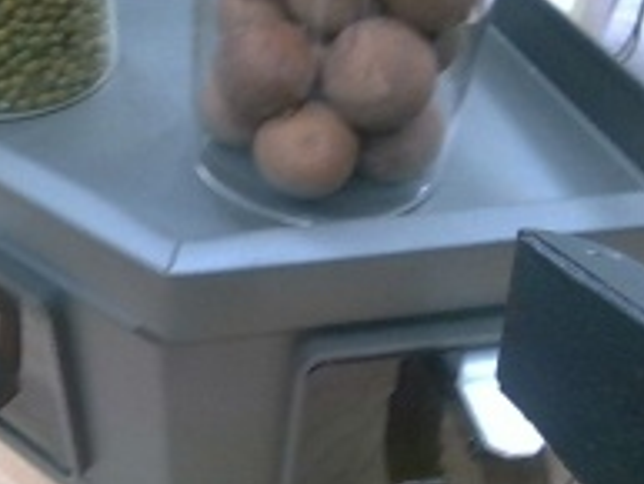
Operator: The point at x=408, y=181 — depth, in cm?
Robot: 18.7 cm or so.
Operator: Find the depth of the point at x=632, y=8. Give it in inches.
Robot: It's 77.7 in away.
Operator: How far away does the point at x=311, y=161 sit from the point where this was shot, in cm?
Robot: The depth is 17.1 cm.
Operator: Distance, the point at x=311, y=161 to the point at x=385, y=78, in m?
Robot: Somewhere around 0.025 m.
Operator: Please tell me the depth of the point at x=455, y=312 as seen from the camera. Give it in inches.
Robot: Close to 6.2 in.
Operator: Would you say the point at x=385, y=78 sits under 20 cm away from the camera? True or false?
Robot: True
